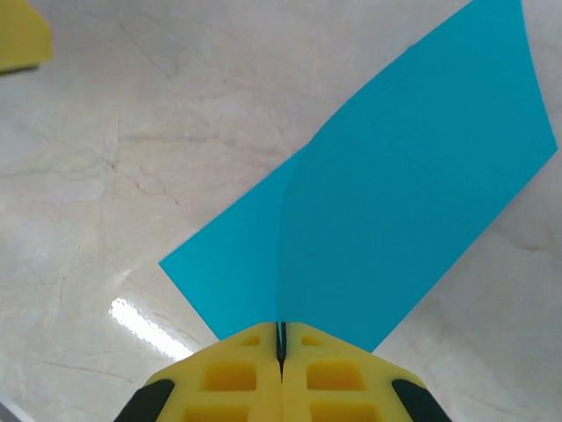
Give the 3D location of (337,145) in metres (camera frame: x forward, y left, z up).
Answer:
(0.195, -0.034, 0.038)

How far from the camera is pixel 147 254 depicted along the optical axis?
20.8 cm

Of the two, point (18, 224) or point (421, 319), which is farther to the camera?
point (18, 224)

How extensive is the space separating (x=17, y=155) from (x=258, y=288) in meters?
0.188

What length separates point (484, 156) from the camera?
18.6 centimetres

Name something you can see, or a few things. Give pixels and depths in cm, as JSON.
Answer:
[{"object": "sheet", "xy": [395, 211], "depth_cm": 18.2}]

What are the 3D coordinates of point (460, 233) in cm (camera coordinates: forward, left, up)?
(18.3, -9.8, -1.1)

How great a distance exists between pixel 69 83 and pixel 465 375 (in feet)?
0.981

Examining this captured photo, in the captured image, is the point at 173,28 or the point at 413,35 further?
the point at 173,28

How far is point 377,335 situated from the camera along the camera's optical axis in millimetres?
180

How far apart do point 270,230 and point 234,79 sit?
0.098 m

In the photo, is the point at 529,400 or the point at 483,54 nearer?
the point at 529,400

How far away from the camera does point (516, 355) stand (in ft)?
0.571

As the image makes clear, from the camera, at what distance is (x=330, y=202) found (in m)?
0.186

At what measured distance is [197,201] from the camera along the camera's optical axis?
209 millimetres

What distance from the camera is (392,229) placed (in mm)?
181

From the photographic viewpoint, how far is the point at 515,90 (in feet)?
0.624

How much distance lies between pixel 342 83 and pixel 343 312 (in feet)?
0.432
